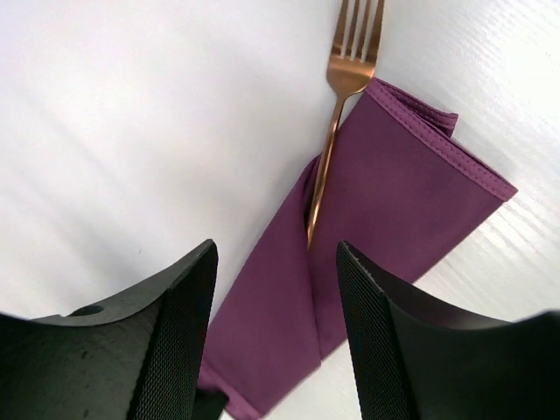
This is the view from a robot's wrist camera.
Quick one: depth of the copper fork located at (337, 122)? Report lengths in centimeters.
20.9 centimeters
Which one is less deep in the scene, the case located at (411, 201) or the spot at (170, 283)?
The spot at (170, 283)
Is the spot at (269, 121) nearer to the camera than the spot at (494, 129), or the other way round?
The spot at (494, 129)
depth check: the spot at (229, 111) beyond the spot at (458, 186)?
Yes
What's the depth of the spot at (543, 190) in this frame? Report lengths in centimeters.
18.5 centimeters
